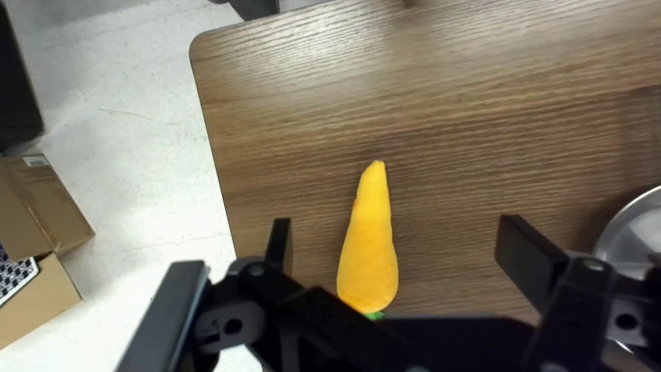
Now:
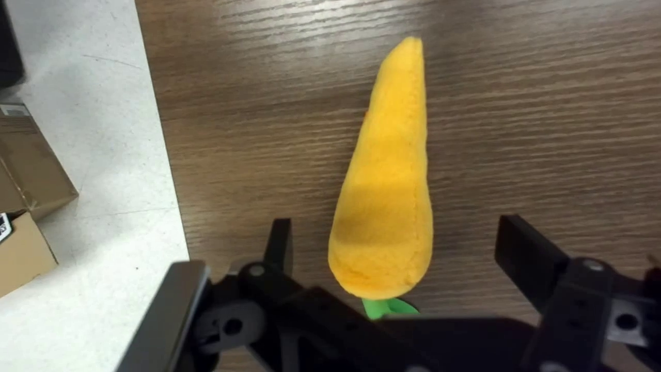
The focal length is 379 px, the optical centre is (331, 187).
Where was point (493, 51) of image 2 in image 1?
[428, 162]
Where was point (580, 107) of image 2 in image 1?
[480, 192]
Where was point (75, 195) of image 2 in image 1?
[92, 234]
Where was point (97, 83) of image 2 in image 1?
[111, 133]
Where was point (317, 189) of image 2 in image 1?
[327, 246]
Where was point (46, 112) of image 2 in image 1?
[64, 161]
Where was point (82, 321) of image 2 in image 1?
[100, 352]
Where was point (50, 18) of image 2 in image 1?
[68, 78]
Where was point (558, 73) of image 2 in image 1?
[465, 174]
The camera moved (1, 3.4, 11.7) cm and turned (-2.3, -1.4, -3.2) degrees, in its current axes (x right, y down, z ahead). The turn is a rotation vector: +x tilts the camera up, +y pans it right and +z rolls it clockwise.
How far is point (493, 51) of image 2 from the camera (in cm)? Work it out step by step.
Same point in image 1: (428, 162)
Lens distortion: small
With the camera's turn undone = (428, 162) rotated by (2.3, 1.4, 3.2) degrees = (440, 152)
Parallax in y = 152 − 51 = 101 px
Pixels from centre = 152 − 187 = -35 px
Depth = (focal length × move down − pixels from centre × move ahead) ÷ parallax = (379 × 3.4 − (-35) × 11.7) ÷ 101 = (1288.6 − (-409.5)) ÷ 101 = 1698.1 ÷ 101 = 16.8 cm
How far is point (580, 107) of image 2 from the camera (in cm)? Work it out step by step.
Same point in image 1: (480, 192)
Lens distortion: small
With the camera's turn undone = (480, 192) rotated by (2.3, 1.4, 3.2) degrees = (491, 185)
Parallax in x = 491 − 580 = -89 px
Pixels from centre = 491 − 331 = 160 px
Depth = (focal length × move right − pixels from centre × move ahead) ÷ parallax = (379 × 1 − 160 × 11.7) ÷ (-89) = (379 − 1872) ÷ (-89) = -1493 ÷ (-89) = 16.8 cm
